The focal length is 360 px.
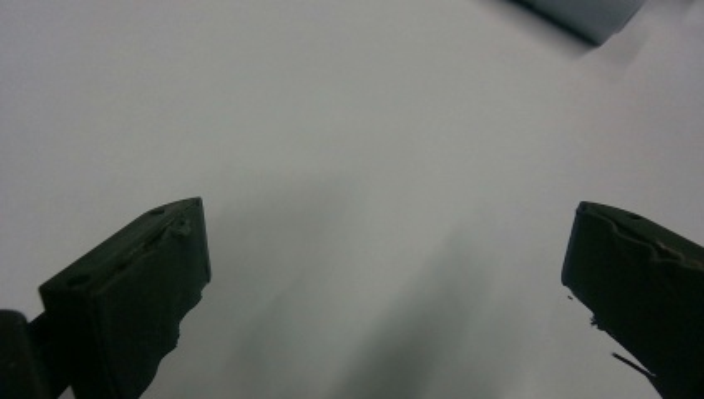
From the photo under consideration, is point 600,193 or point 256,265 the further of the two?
point 600,193

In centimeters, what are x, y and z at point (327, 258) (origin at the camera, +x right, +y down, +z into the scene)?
(-0.9, 2.2, 13.6)

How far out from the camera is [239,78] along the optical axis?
6.99 inches

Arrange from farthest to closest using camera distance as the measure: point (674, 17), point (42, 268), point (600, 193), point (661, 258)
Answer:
point (674, 17)
point (600, 193)
point (42, 268)
point (661, 258)

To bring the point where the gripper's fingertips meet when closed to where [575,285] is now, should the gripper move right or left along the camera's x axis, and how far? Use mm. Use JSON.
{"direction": "right", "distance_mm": 43}

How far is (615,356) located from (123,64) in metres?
0.245

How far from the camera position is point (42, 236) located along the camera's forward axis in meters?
0.124

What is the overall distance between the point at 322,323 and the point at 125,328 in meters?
0.072

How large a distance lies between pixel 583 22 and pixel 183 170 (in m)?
0.259

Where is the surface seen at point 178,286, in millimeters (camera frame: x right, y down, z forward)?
(-36, 18, 75)

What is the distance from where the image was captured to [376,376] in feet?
0.384

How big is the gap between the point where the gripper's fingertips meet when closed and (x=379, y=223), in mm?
36

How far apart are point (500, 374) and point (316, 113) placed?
0.132m

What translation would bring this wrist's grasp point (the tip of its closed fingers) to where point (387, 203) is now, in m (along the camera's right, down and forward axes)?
(0.005, 0.000, 0.041)

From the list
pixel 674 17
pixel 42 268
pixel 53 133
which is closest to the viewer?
pixel 42 268

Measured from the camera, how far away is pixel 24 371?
47 mm

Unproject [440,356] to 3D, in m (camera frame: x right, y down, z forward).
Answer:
(0.030, 0.054, 0.124)

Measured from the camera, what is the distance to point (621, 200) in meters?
0.175

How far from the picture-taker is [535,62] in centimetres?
22.3

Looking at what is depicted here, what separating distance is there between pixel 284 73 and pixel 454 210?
0.355 ft

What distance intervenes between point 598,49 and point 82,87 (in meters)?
0.305

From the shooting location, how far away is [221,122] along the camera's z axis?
0.162 meters

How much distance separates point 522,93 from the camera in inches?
8.02

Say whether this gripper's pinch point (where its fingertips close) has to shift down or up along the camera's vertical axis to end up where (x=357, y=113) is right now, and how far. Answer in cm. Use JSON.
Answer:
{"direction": "up", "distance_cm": 4.4}

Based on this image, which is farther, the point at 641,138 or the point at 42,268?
the point at 641,138

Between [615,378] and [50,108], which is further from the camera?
[50,108]

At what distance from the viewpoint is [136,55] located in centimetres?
17.6
